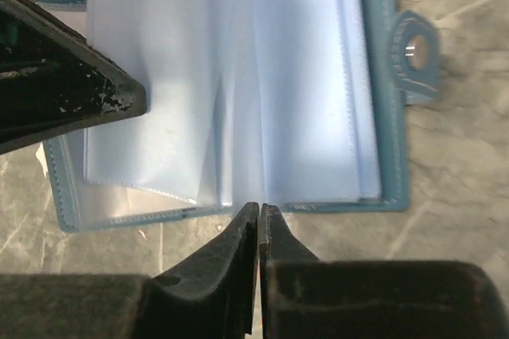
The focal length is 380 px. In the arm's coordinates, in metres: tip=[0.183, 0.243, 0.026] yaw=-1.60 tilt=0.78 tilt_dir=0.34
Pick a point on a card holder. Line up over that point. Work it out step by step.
Card holder: at (297, 70)
Going straight down, the gripper lands at: (278, 202)
Error right in the image: about 0.010 m
Error up in the image: about 0.056 m
Image right, in the arm's axes = (cos(yaw), sin(yaw)) = (cos(-1.60), sin(-1.60)) = (-0.029, -1.000)
Image up, in the arm's axes = (-sin(yaw), cos(yaw)) = (1.000, -0.029)
Move = error right * image right + error up * image up = 0.010 * (-0.029, -1.000) + 0.056 * (1.000, -0.029) = (0.056, -0.012) m
Target = tip + move = (0.183, 0.243) + (0.056, -0.012) = (0.239, 0.231) m
Length of the move = sqrt(0.056^2 + (-0.012)^2) = 0.057 m
Lined up already (within 0.02 m)? 0.057 >= 0.02, so no
